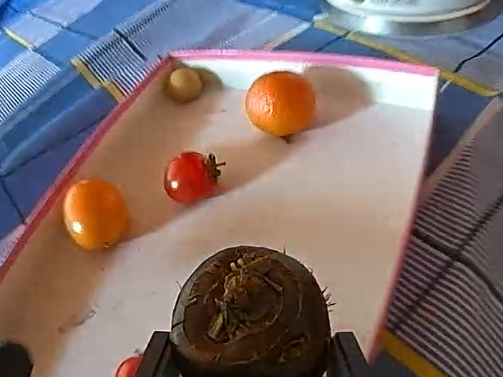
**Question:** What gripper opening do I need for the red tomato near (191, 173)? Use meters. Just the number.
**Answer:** 0.028

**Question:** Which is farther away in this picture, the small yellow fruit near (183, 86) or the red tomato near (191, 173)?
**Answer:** small yellow fruit

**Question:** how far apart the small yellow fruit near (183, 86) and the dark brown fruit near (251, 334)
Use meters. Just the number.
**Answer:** 0.220

